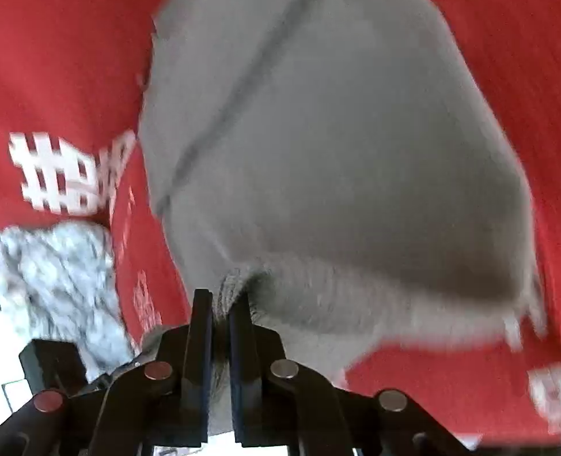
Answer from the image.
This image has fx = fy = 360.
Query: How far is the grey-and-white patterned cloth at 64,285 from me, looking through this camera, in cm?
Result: approximately 80.8 cm
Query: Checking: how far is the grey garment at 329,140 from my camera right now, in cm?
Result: approximately 17.3 cm
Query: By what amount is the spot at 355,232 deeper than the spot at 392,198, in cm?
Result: approximately 2.4 cm
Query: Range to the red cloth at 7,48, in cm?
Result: approximately 29.4 cm
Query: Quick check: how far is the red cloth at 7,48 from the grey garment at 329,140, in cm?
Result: approximately 40.7 cm
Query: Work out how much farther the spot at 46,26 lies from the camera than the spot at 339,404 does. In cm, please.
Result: approximately 21.8 cm
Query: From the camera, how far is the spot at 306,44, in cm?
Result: approximately 17.2 cm
